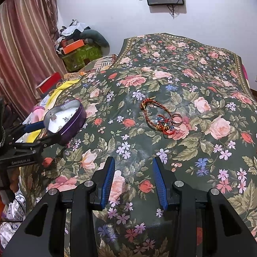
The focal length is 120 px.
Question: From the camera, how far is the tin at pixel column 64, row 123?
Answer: 228 millimeters

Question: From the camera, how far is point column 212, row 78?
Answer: 419 millimeters

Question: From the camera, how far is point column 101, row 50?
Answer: 1588 millimeters

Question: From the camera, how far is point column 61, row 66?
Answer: 1473 millimeters

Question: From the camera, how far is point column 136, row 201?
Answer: 132 millimeters

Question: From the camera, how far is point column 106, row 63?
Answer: 990 millimeters

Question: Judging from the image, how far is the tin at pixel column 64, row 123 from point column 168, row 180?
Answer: 224 millimeters

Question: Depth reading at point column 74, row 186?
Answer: 160 millimeters

